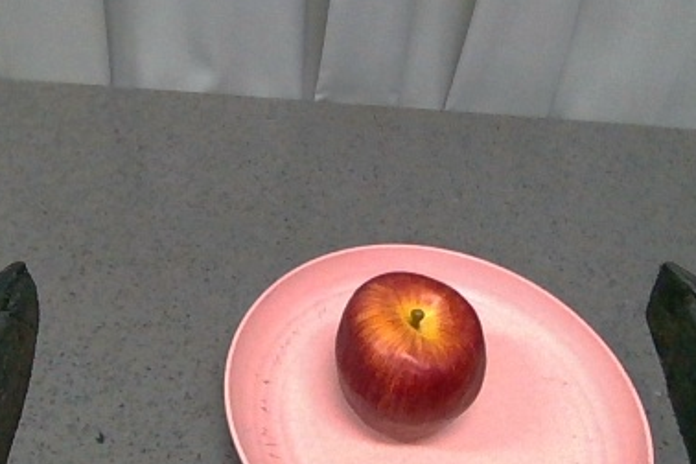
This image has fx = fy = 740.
vertical error from the tool axis to the apple, wrist view = 19.7 cm down
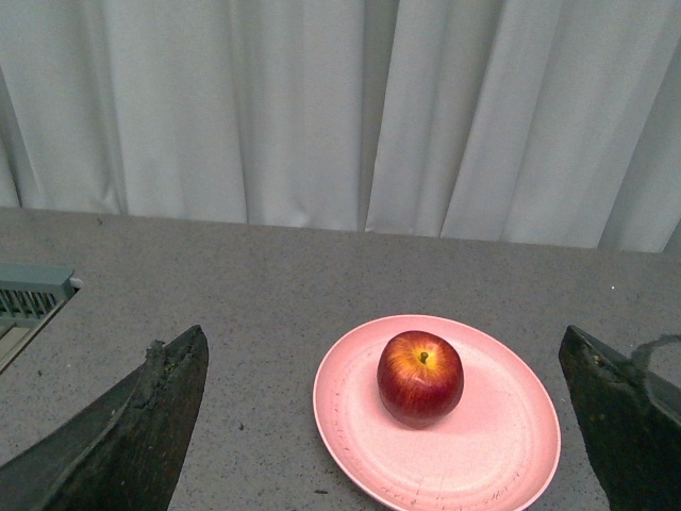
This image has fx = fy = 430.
vertical error from the tool axis to the plate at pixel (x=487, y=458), wrist view = 27.0 cm down
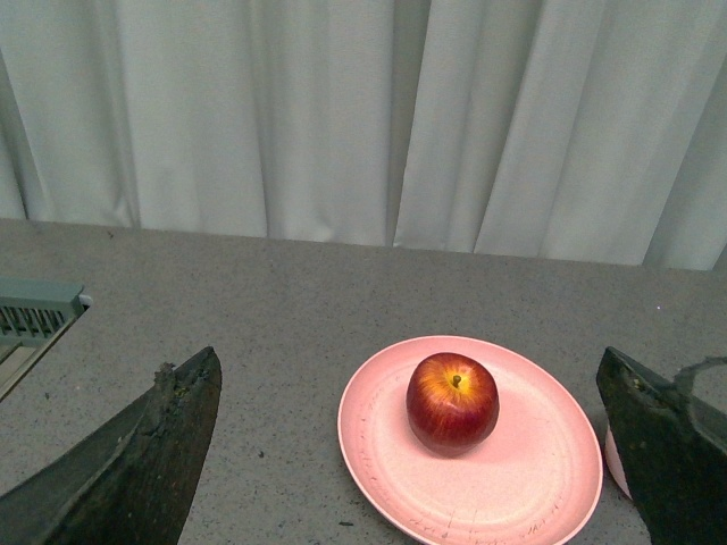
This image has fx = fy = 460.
vertical error from the tool axis to the plate at pixel (x=526, y=487), wrist view = 27.0 cm down
